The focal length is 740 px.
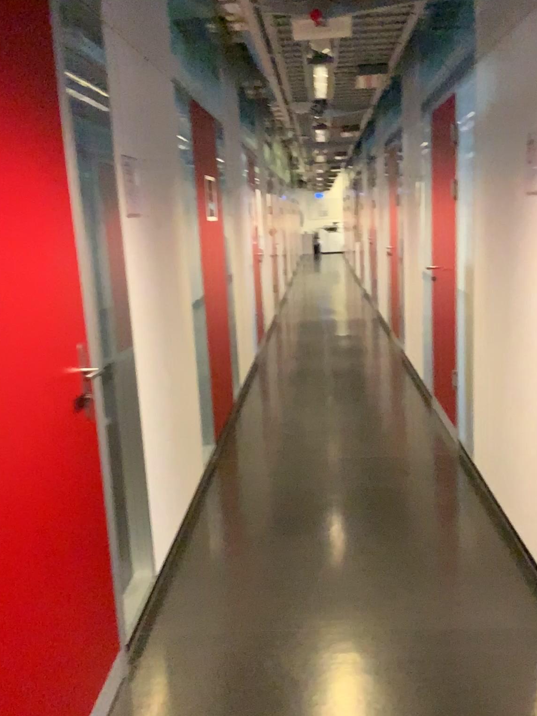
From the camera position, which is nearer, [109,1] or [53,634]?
[53,634]

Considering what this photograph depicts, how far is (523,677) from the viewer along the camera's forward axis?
230 centimetres

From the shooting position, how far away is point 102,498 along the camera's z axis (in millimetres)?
2569

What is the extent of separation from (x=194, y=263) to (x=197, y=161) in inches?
26.2

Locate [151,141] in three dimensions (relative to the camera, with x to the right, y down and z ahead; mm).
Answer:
(-533, -993, 3430)

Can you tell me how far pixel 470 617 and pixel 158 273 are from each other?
200 cm

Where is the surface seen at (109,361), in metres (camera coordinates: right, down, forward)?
(-0.57, 0.01, 2.70)

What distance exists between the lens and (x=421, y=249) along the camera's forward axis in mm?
4965

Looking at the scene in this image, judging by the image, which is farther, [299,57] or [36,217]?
[299,57]

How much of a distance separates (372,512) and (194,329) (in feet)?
4.83

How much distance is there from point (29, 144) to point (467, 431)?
8.60 ft

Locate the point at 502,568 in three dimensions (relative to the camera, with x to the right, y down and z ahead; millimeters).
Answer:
(952, 857, 3003)

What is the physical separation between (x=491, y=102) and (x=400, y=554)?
193 cm

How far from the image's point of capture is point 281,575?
10.0ft

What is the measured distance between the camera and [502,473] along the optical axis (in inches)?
129

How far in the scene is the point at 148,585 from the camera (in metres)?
2.93

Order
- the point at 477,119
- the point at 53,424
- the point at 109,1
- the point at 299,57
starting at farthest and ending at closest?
1. the point at 299,57
2. the point at 477,119
3. the point at 109,1
4. the point at 53,424

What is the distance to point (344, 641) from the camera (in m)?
2.55

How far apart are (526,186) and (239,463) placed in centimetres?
243

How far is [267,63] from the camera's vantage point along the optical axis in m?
4.14

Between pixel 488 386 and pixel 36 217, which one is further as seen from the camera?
pixel 488 386

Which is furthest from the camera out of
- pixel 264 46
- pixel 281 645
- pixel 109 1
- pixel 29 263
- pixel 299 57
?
pixel 299 57

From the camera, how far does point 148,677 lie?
241 cm
